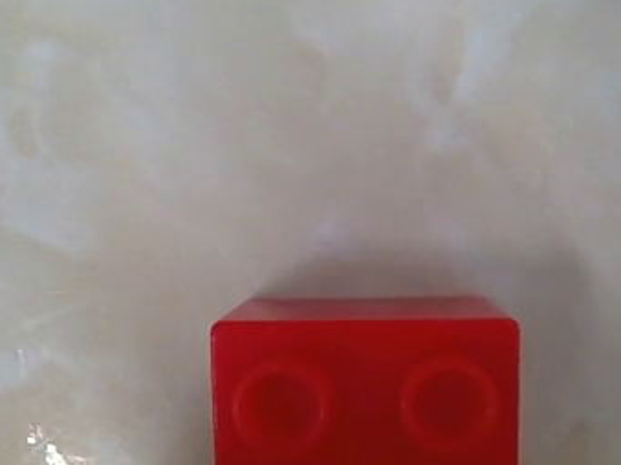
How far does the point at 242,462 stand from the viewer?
72mm

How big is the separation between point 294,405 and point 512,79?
1.90 inches

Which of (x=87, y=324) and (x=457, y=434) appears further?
(x=87, y=324)

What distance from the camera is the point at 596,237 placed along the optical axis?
0.089 meters

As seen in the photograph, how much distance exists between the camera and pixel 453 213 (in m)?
0.090

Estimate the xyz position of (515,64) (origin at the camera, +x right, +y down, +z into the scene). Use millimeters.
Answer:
(25, -21, 89)

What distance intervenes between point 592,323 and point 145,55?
65 mm

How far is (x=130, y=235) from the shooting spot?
0.094 meters

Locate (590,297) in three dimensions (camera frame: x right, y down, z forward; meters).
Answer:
(0.036, 0.008, 0.089)

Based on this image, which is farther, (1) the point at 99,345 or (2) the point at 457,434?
(1) the point at 99,345

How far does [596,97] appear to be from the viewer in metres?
0.088

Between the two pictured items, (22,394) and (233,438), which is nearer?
(233,438)

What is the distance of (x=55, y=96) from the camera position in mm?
94

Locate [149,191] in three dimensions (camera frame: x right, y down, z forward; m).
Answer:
(-0.020, -0.005, 0.093)

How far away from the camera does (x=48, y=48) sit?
94 millimetres

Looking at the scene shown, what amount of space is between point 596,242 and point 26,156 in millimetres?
73

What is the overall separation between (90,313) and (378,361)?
0.042 meters

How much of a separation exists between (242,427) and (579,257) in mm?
48

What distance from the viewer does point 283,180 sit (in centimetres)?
9.2

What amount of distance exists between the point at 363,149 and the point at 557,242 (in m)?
0.027

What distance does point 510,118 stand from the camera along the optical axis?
89 millimetres
